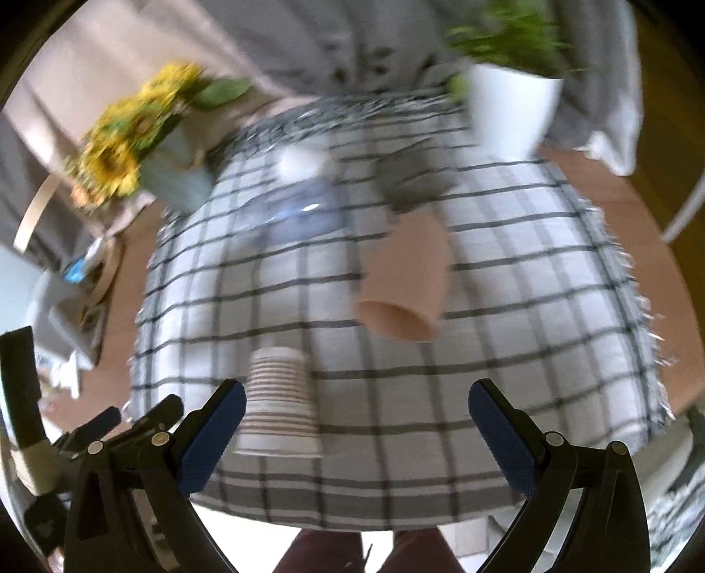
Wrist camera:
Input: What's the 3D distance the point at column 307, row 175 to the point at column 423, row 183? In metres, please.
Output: 0.143
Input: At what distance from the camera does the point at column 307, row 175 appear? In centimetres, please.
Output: 31.0
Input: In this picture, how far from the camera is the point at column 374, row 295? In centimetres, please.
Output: 20.1
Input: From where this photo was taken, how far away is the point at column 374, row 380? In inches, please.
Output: 9.5
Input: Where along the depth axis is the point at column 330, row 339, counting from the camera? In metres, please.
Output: 0.267
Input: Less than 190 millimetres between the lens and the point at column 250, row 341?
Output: no
